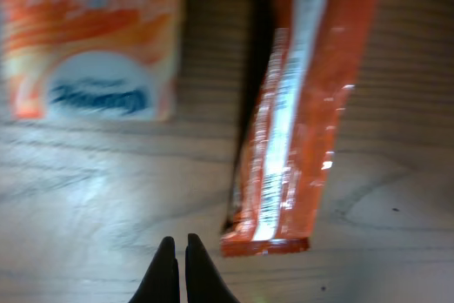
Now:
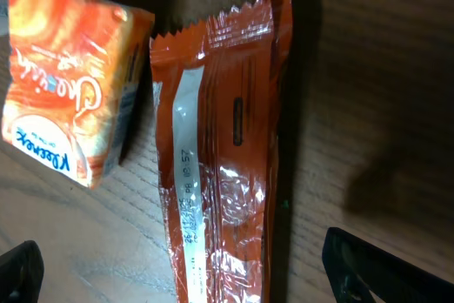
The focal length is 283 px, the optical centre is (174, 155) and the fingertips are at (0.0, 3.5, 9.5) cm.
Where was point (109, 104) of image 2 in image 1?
[177, 3]
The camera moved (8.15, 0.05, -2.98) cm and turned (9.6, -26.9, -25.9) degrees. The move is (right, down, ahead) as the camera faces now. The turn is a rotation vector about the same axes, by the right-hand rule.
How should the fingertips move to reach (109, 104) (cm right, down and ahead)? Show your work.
Same point in image 1: (177, 3)
Lens distortion: small
Corrected for the turn = (177, 3) rotated by (-9.6, 26.9, 25.9) degrees = (378, 87)
Disparity in x = 378 - 109 = 269 px
Pixels from centre = 378 - 174 = 204 px
Depth = (focal length · move right - pixels from centre · move ahead) / disparity = (283 · 8.15 - 204 · (-2.98)) / 269 = (2306.45 - (-607.92)) / 269 = 2914.37 / 269 = 10.8 cm
Right of the camera = (x - centre x) · depth / focal length = (109 - 174) · 10.8 / 283 = -2.5 cm
Down from the camera = (y - centre y) · depth / focal length = (104 - 155) · 10.8 / 283 = -1.9 cm
Offset = (right, down, depth) - fingertips = (-2.5, -1.9, 10.8) - (0.0, 3.5, 9.5) = (-2.5, -5.4, 1.3) cm
Would the fingertips close on that exact spot? no
